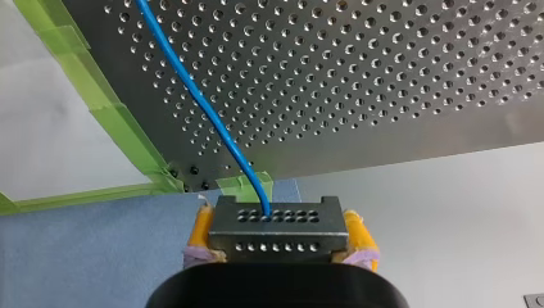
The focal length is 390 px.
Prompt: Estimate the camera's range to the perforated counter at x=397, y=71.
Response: about 0.353 m

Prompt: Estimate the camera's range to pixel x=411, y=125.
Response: about 0.399 m

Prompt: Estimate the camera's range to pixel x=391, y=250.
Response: about 0.814 m

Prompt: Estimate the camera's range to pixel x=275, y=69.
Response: about 0.362 m

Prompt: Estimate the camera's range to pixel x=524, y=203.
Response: about 0.778 m

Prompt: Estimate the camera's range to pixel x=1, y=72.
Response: about 0.396 m

